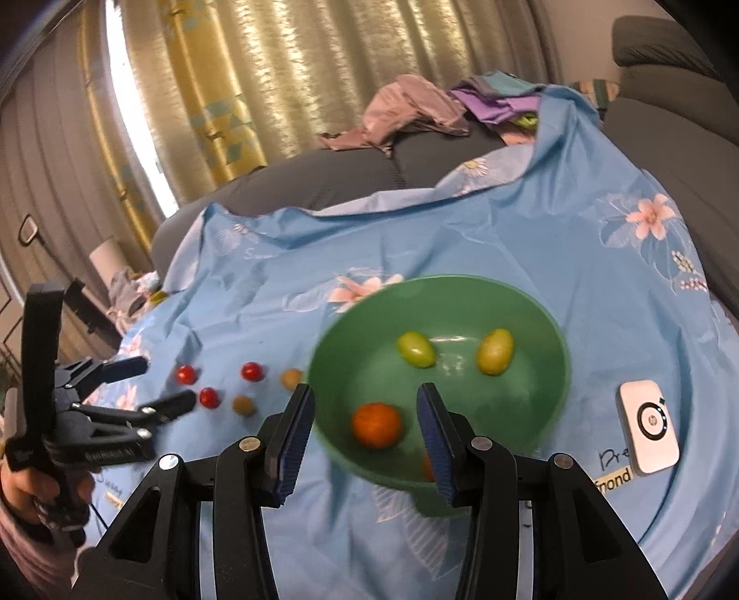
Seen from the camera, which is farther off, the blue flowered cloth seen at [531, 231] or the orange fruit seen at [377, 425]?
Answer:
I'd go with the blue flowered cloth.
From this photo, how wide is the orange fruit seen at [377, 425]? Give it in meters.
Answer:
It's about 0.043 meters across.
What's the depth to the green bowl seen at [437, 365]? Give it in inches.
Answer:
Maybe 11.2 inches.
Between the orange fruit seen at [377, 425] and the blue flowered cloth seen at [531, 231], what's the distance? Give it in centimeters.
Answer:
44.5 centimeters
